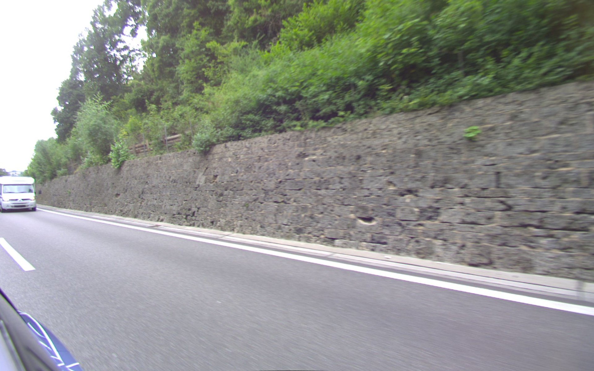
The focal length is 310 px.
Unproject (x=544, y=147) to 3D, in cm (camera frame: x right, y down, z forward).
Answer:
(416, -59, 508)

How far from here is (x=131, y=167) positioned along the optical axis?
16.8 m

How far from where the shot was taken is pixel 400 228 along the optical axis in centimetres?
628

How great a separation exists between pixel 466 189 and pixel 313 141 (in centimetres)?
403

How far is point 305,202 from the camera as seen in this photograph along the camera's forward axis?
811cm

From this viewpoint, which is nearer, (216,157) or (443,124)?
(443,124)

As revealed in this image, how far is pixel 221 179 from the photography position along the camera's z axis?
35.8ft

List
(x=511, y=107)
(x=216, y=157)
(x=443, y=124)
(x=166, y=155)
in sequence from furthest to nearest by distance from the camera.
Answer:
(x=166, y=155), (x=216, y=157), (x=443, y=124), (x=511, y=107)

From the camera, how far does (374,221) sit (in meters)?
6.82

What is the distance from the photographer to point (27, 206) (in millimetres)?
24208

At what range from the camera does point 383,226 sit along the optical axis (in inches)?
256

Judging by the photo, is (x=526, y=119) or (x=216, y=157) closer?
(x=526, y=119)

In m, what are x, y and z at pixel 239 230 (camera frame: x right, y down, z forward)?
(-1.65, 1.39, 9.57)

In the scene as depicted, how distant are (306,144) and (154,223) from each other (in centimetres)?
830

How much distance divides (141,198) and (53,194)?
20968mm

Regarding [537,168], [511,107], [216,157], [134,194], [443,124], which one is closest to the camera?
[537,168]

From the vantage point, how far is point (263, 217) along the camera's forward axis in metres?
9.01

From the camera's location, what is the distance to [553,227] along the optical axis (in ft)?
15.7

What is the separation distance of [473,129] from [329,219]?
3527mm

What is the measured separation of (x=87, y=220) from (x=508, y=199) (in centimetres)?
1787

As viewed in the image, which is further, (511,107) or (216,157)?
(216,157)

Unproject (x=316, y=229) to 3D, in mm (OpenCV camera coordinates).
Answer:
(588, 1081, 7635)

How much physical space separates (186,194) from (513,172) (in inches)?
420
